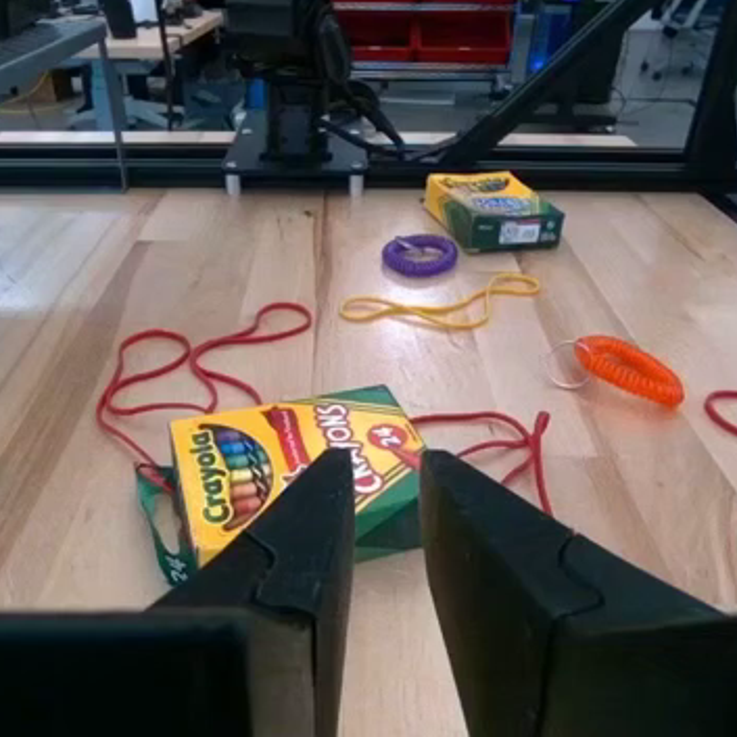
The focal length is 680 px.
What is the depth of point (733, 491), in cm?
28.6
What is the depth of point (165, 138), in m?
0.670
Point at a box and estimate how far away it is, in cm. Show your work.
Location: (495, 216)
Edge pixels: (431, 213), (558, 209)
Size in pixels = √((558 - 431)² + (213 - 209)²) = 127 px
Physical size ≈ 9.6 cm
Distance from the camera = focal length · physical size / size in pixels = 680 · 9.6 / 127 = 51.4 cm
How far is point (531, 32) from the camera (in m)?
3.443
